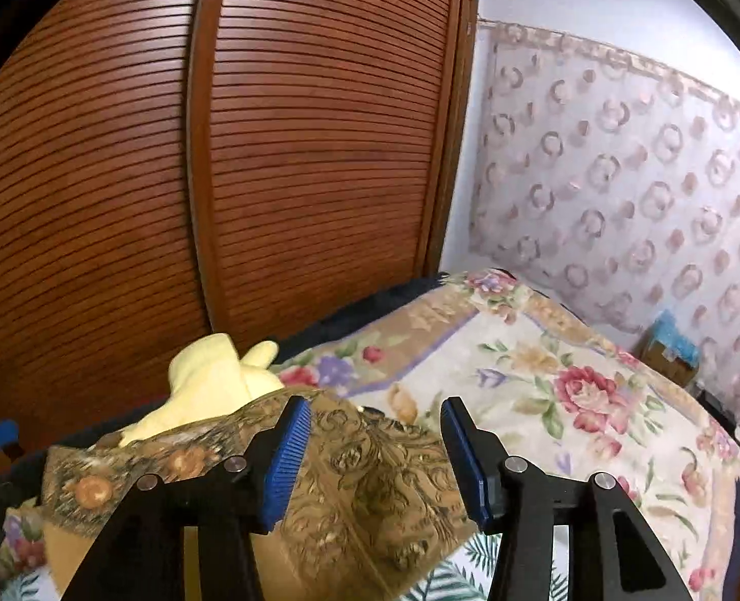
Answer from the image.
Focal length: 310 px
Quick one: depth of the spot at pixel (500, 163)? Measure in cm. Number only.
138.4
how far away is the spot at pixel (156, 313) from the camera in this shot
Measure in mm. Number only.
648
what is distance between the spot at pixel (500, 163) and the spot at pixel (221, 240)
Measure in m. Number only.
1.319
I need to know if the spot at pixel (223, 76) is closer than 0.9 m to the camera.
yes
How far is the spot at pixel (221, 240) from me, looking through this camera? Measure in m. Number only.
0.686
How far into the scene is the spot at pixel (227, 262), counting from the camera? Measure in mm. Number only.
718
